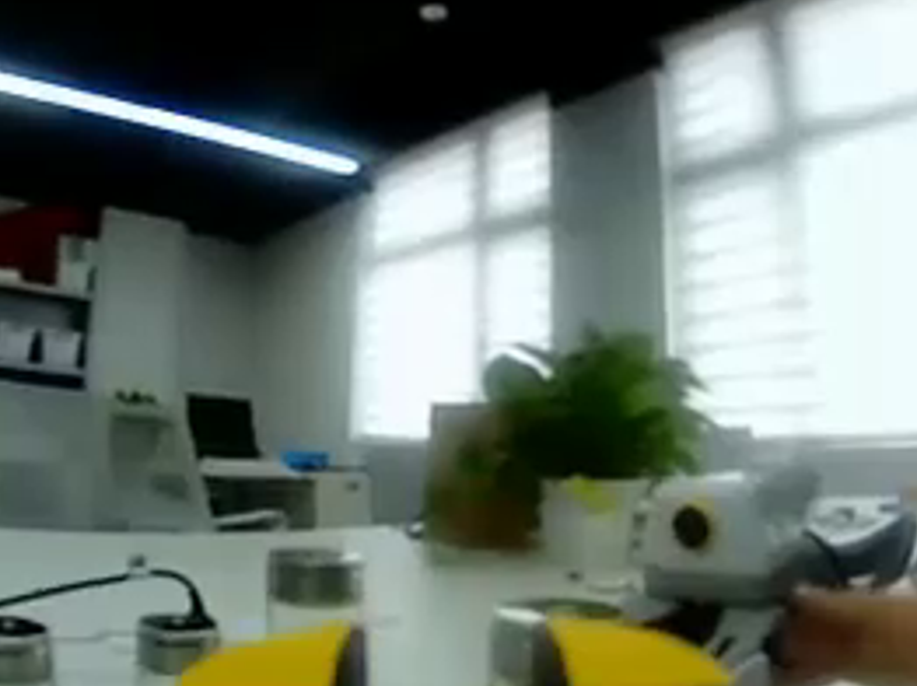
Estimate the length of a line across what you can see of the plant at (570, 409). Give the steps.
Physical size ~ 31.3 cm
Endpoints: (498, 419), (692, 393)
Apparent size = sqrt((692 - 498)**2 + (419 - 393)**2) = 196 px
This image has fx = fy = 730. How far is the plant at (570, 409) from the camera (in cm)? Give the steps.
Distance from the camera = focal length * physical size / apparent size = 730 * 31.3 / 196 = 116.6 cm
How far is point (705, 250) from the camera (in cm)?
282.4
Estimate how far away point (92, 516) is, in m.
1.39
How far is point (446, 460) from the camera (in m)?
1.25
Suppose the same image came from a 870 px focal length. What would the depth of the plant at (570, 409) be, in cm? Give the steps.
Distance from the camera = focal length * physical size / apparent size = 870 * 31.3 / 196 = 138.9 cm
